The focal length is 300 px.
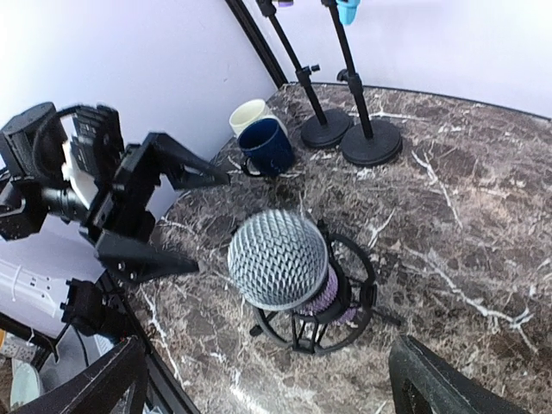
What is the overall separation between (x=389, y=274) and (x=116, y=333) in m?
0.49

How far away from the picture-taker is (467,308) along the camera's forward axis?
0.926ft

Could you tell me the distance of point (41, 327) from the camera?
0.57 m

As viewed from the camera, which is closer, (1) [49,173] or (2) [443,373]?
(2) [443,373]

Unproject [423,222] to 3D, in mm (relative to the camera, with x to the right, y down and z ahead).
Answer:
(219, 20, 379)

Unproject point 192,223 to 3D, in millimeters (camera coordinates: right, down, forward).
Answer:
(-161, 34, 617)

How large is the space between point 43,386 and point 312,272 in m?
0.84

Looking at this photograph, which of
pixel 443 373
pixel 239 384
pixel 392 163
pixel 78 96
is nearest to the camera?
pixel 443 373

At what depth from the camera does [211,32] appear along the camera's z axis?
0.67m

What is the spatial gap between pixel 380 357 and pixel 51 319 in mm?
765

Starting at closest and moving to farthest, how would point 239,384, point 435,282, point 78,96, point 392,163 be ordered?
point 435,282 < point 239,384 < point 392,163 < point 78,96

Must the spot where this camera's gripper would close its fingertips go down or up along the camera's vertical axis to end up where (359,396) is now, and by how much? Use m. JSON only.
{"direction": "down", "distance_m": 0.167}

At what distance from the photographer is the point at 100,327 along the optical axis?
0.45 m

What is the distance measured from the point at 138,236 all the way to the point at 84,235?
57 mm

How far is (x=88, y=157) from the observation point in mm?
168

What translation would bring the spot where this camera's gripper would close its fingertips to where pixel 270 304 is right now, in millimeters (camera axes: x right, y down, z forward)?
(1, -5, 45)

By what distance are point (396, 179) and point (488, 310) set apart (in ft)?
0.81

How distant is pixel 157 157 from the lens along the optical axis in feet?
0.86

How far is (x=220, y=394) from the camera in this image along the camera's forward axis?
1.178 ft

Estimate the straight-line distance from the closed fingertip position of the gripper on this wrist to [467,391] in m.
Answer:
0.07

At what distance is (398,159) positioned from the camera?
462 mm

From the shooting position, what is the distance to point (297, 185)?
537mm

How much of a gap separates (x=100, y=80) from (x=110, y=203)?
1.551 ft

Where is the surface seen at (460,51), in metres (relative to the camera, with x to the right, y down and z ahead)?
(0.353, -0.287, 0.411)

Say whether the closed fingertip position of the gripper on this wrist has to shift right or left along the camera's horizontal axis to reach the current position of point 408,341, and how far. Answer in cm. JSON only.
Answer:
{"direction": "right", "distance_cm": 4.8}

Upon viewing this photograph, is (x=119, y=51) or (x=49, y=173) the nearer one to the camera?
(x=49, y=173)

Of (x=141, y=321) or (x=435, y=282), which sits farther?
(x=141, y=321)
